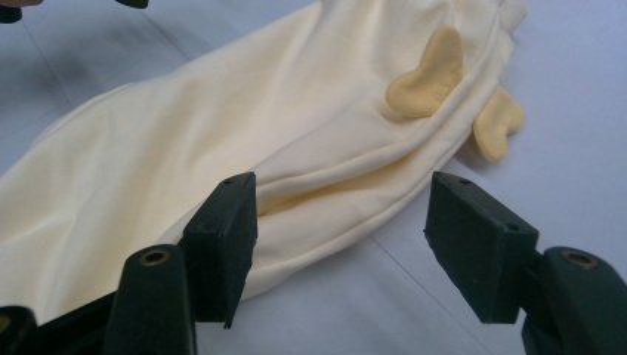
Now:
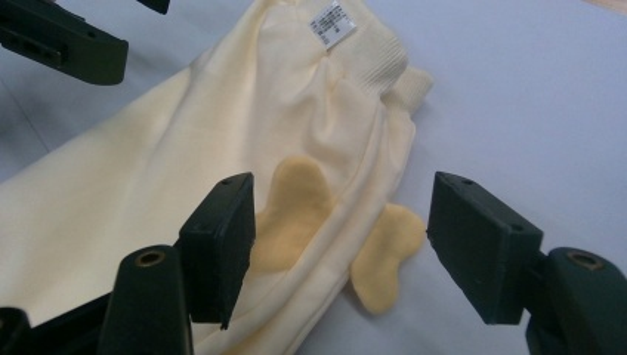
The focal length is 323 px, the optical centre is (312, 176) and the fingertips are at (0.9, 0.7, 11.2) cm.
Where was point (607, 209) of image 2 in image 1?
out of view
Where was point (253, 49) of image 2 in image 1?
out of view
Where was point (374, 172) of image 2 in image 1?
[492, 58]
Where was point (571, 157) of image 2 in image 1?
out of view
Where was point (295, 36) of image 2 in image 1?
out of view
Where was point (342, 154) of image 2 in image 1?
[470, 41]
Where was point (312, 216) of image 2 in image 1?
[449, 79]
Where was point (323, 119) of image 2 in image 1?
[452, 19]
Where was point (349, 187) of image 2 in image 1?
[475, 64]
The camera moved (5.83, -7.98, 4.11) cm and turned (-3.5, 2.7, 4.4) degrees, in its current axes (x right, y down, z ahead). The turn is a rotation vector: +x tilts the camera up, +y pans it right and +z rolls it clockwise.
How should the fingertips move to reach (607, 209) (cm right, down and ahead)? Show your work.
Match in image 1: out of view, so can't triangulate
Depth by eye ≈ 14.5 cm
Right of the camera ≈ 13.4 cm
Down from the camera ≈ 1.5 cm
Offset = (right, down, depth) − fingertips = (13.4, 1.5, 14.5) − (0.9, 0.7, 11.2) = (12.5, 0.8, 3.3) cm
Between the fingers? no
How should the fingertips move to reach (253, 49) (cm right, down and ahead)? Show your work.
Match in image 1: out of view, so can't triangulate
Depth by eye ≈ 16.1 cm
Right of the camera = (x − centre x) × depth ÷ focal length = (253 − 312) × 16.1 ÷ 323 = -2.9 cm
Down from the camera = (y − centre y) × depth ÷ focal length = (49 − 176) × 16.1 ÷ 323 = -6.3 cm
Offset = (right, down, depth) − fingertips = (-2.9, -6.3, 16.1) − (0.9, 0.7, 11.2) = (-3.8, -7.0, 4.9) cm
Between the fingers? no
